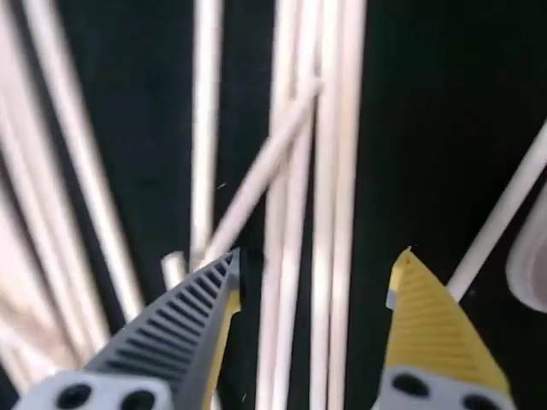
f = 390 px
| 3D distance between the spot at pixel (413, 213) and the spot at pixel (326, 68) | 5.2 cm |
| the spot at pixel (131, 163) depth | 11.7 cm |
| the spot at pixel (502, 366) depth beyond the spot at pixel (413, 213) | 2.1 cm |
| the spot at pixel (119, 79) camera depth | 10.9 cm |
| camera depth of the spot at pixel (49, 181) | 11.9 cm |
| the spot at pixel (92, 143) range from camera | 11.6 cm |
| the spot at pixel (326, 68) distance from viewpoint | 10.7 cm |
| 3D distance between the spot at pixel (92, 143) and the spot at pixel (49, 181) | 1.9 cm |
